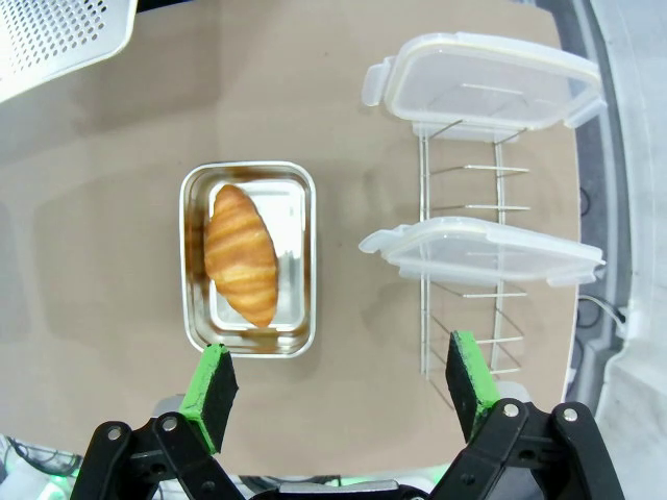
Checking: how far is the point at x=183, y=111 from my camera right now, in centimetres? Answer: I'd say 37.4 cm.
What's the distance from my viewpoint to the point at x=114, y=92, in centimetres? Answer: 36.6 cm from the camera.
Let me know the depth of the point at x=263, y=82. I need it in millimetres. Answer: About 374 mm from the camera.
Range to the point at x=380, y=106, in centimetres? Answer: It's 38.3 cm away.
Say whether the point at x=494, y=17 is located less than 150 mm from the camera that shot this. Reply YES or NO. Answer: NO
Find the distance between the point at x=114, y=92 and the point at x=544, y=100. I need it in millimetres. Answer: The distance is about 464 mm.
